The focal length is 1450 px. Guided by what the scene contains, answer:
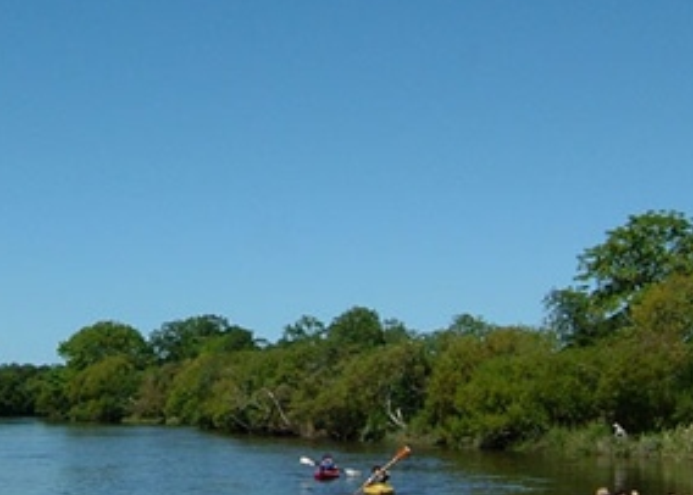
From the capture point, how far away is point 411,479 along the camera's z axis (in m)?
56.7

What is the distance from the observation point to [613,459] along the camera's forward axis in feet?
231

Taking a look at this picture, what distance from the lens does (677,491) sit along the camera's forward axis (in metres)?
49.8

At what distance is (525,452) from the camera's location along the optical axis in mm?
79044

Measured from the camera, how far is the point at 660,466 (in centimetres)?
6364

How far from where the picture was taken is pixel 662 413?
77039 mm

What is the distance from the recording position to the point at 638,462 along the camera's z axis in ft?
222

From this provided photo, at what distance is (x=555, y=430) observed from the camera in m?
79.2

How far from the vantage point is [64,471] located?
61473 mm
